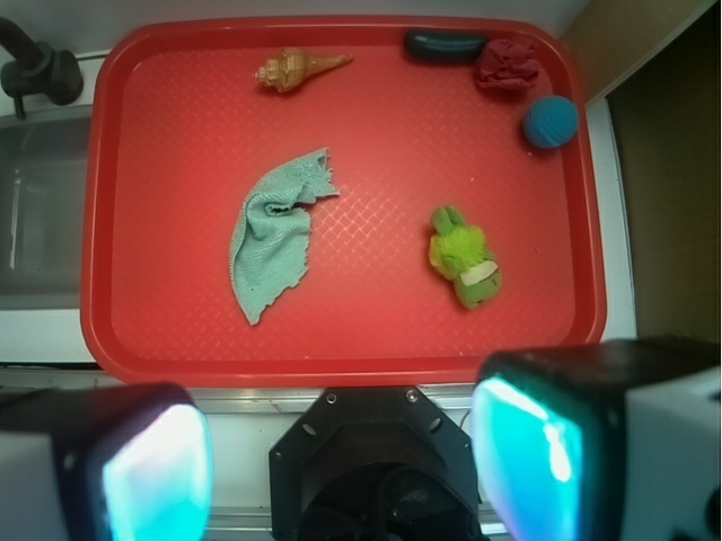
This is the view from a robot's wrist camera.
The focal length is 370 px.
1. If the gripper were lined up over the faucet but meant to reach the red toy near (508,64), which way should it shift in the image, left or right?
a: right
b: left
a: right
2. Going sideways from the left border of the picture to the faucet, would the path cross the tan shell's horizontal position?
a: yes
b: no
b: no
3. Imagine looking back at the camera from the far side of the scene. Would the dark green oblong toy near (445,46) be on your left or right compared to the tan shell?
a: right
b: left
b: left
